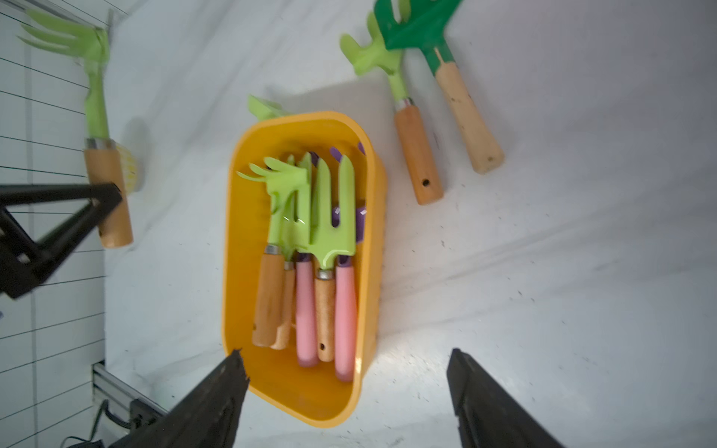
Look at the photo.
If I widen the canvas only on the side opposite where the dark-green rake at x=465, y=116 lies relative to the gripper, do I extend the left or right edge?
left

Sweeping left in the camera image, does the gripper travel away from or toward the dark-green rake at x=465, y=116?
away from

